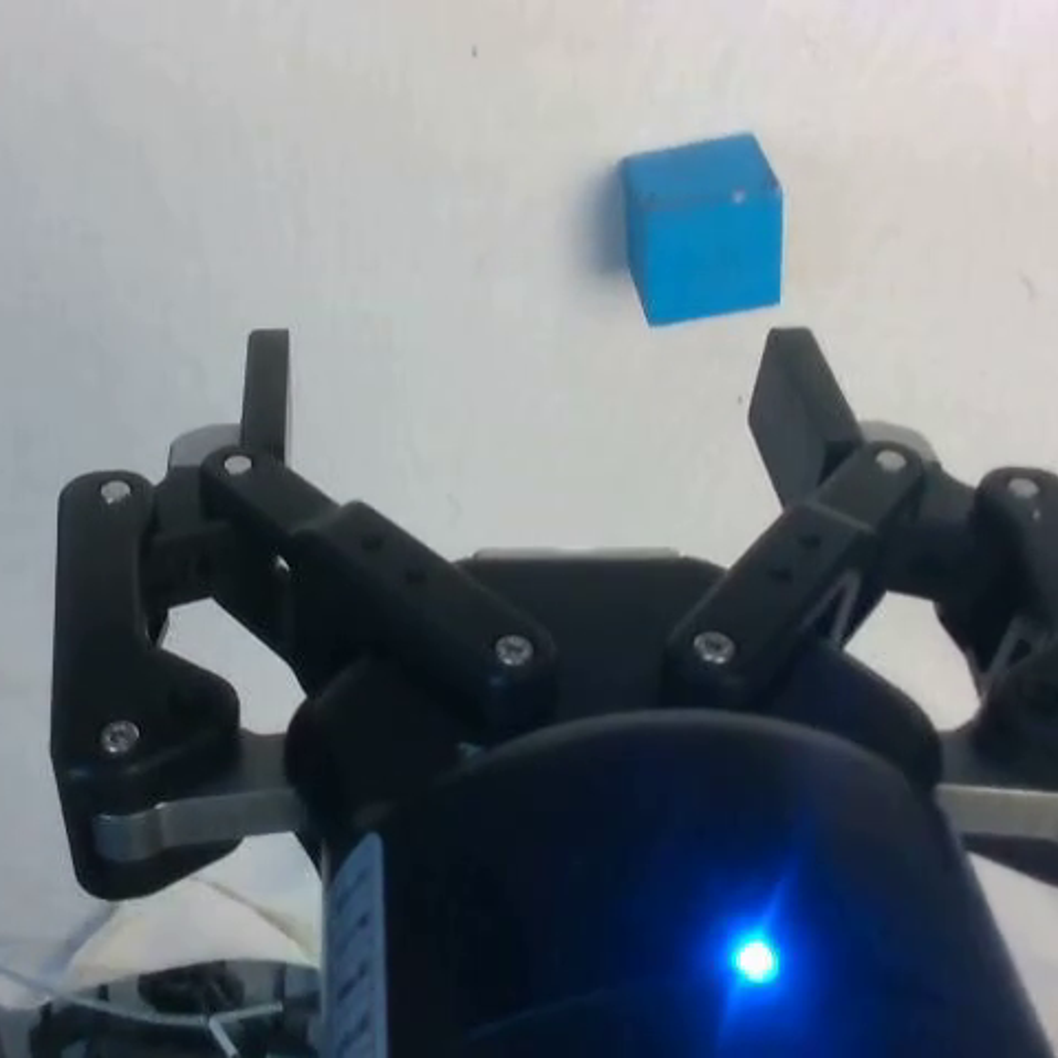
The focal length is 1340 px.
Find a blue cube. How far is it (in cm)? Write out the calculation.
Pixel: (704, 228)
Endpoints: (691, 144), (720, 314)
Size in pixels = √((720 − 691)² + (314 − 144)²) = 172 px
True size ≈ 6.6 cm
Distance from the camera = focal length × true size ÷ size in pixels = 1340 × 6.6 ÷ 172 = 51.4 cm
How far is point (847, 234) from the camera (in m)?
0.547
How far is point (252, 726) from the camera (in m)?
0.738
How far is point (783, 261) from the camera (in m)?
0.554
